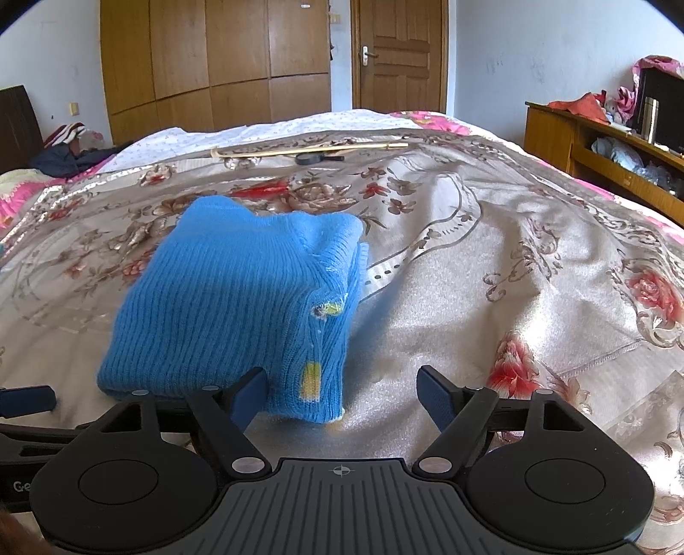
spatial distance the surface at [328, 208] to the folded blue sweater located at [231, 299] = 9.2 inches.
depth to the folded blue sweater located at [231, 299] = 7.5 inches.
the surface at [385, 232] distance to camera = 12.5 inches.
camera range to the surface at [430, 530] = 1.6 inches.
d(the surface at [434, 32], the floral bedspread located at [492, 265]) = 118.9 inches.
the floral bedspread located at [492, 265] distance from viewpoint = 10.7 inches.
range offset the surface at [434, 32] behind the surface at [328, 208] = 65.4 inches.
